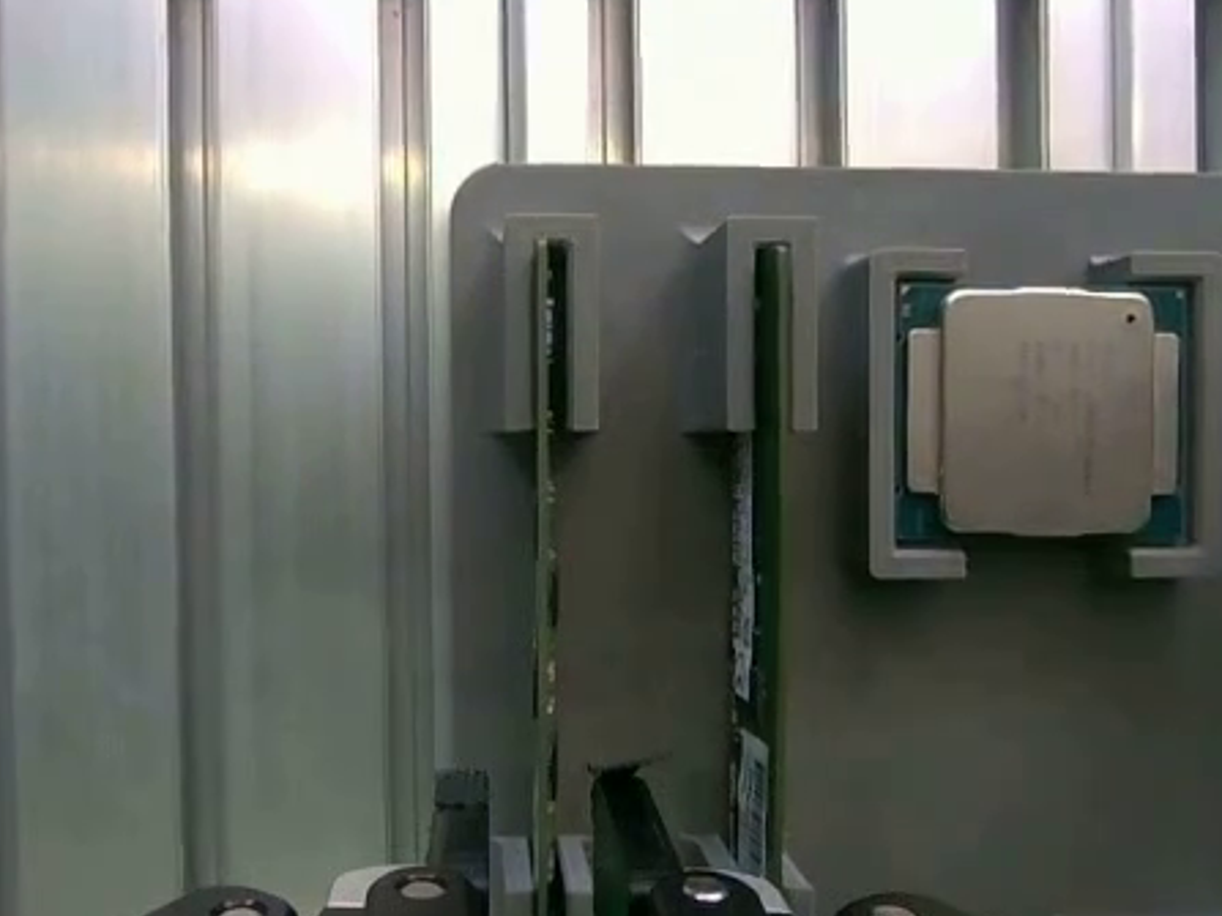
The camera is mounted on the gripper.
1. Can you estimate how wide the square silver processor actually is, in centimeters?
3.8 centimeters.
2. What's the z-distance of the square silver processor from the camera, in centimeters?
18.6 centimeters.
